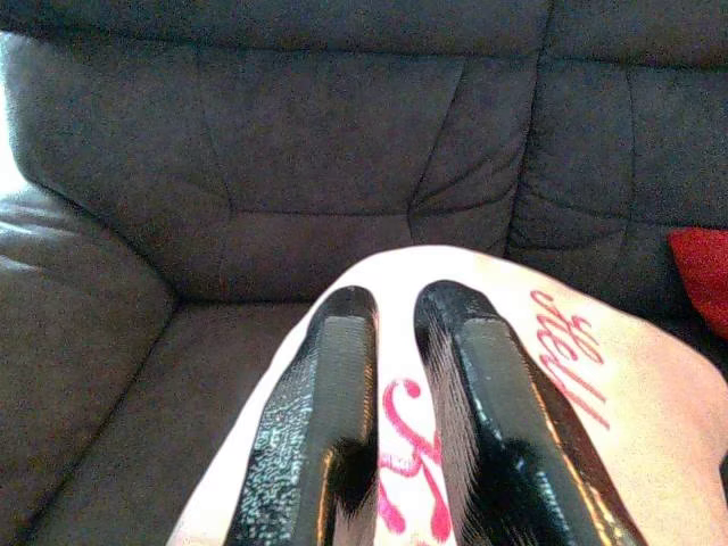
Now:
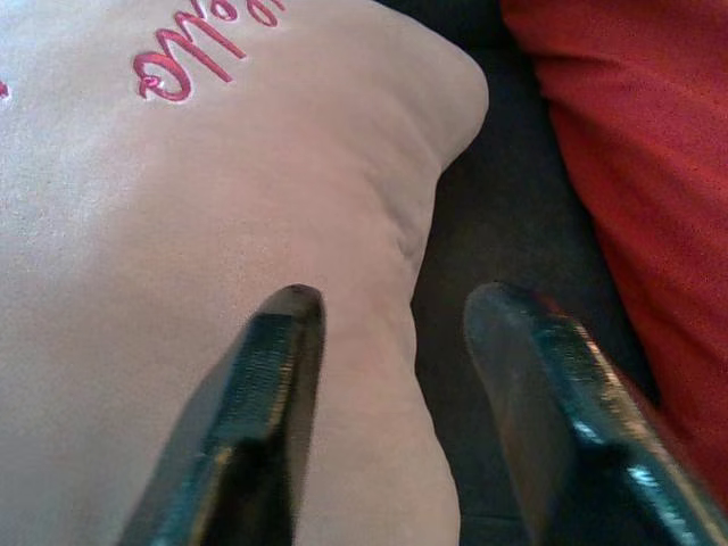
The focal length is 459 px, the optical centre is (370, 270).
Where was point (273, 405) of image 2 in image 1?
on the gripper
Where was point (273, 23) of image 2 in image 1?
[600, 359]
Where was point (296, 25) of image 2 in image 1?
[613, 358]
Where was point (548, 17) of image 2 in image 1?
out of view
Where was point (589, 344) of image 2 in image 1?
on the gripper
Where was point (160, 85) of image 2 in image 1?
hidden
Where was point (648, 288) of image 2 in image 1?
out of view
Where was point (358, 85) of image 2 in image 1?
[668, 412]
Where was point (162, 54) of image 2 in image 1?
hidden
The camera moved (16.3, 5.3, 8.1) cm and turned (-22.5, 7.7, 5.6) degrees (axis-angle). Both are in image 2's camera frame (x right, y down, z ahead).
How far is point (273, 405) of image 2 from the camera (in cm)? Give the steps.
Match in image 1: it moves with the camera, so can't triangulate
Estimated depth ≈ 6.1 cm
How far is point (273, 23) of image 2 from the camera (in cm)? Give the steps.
Match in image 1: (600, 359)
Lens distortion: small
With the camera's turn undone = (600, 359) rotated by (22.5, -7.7, -5.6) degrees = (527, 157)
Parallax in x = 527 - 273 = 254 px
Pixels from centre = 527 - 370 = 157 px
Depth = (focal length * move right - pixels from centre * move ahead) / parallax = (459 * 16.3 - 157 * 8.1) / 254 = (7481.7 - 1271.7) / 254 = 6210 / 254 = 24.4 cm
